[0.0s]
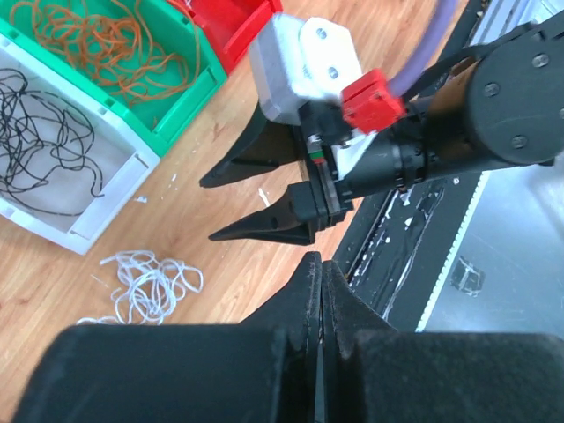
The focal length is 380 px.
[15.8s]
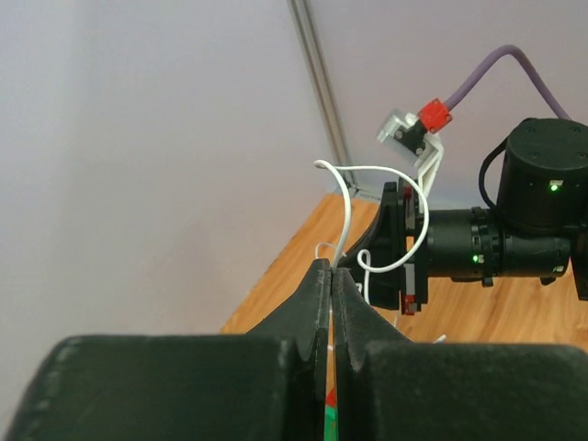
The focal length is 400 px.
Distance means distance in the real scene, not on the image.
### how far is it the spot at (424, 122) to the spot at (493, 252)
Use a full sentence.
Going straight from the spot at (424, 122) to the spot at (493, 252) covers 11.1cm.

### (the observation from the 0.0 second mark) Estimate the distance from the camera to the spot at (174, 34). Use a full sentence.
Relative to the camera, the spot at (174, 34) sits at a depth of 40.7cm.

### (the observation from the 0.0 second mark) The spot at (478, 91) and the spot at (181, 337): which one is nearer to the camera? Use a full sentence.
Between the spot at (181, 337) and the spot at (478, 91), the nearer to the camera turns out to be the spot at (181, 337).

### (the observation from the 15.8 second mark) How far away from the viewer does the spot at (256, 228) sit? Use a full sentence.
In camera coordinates, the spot at (256, 228) has a depth of 81.1cm.

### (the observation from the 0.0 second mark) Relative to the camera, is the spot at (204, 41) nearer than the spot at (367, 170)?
No.

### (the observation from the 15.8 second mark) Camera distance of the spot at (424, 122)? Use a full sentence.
The spot at (424, 122) appears at a camera distance of 27.5cm.

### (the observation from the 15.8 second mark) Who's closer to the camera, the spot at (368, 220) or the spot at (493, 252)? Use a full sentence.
Measured from the camera, the closer of the spot at (368, 220) and the spot at (493, 252) is the spot at (493, 252).

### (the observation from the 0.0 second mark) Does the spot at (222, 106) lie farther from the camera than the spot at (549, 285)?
No.

